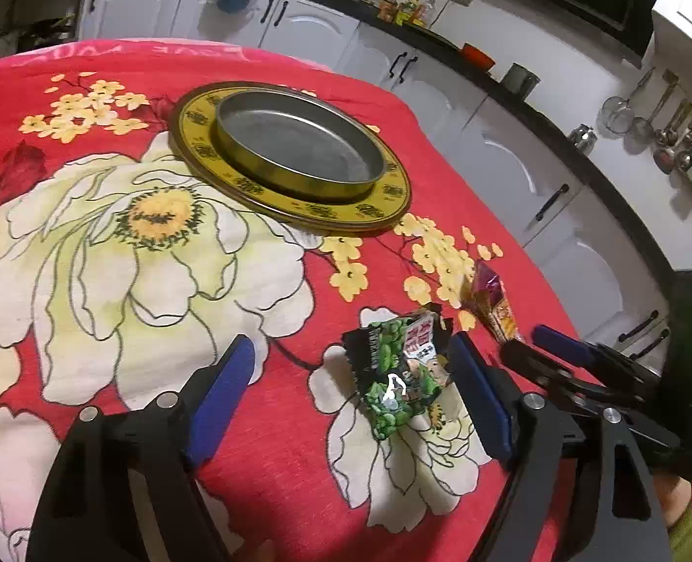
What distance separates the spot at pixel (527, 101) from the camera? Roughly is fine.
The spot at pixel (527, 101) has a depth from the camera of 100 cm.
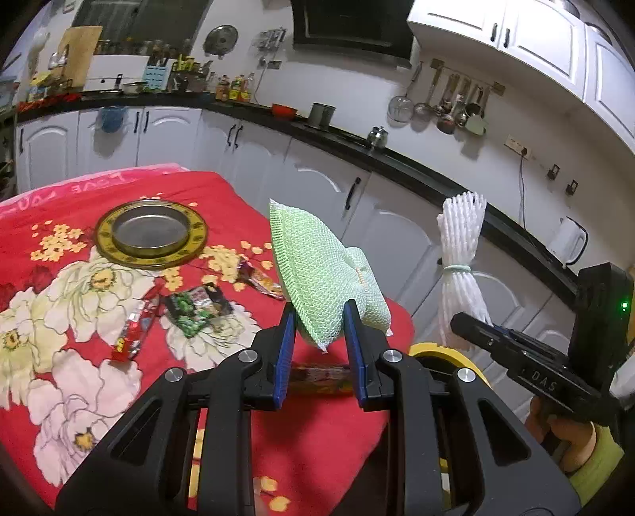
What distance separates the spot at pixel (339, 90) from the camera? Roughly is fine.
The spot at pixel (339, 90) has a depth from the camera of 130 cm.
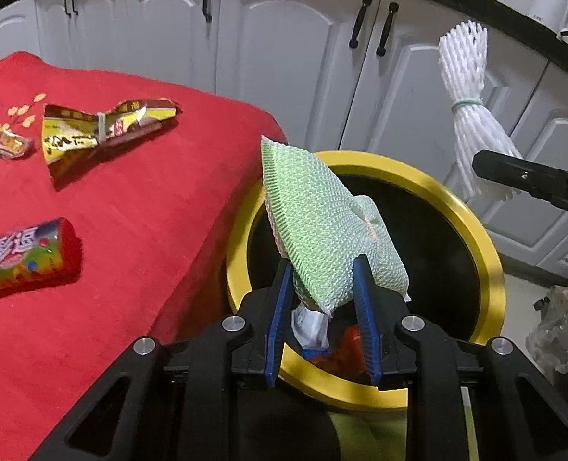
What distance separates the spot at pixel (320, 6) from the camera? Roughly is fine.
The spot at pixel (320, 6) has a depth from the camera of 50 cm.
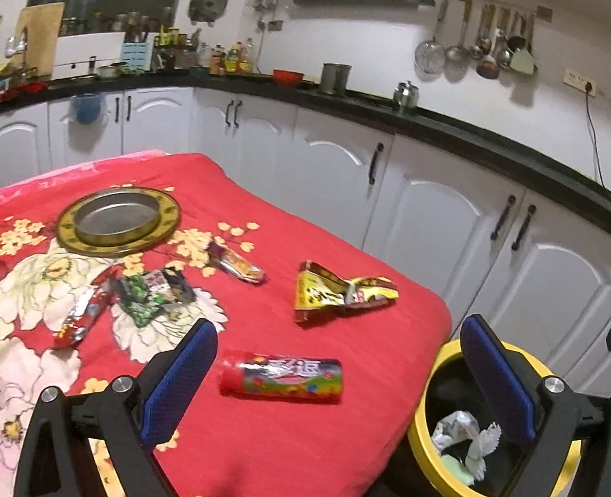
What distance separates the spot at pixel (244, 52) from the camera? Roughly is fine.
The spot at pixel (244, 52) has a depth from the camera of 162 cm.
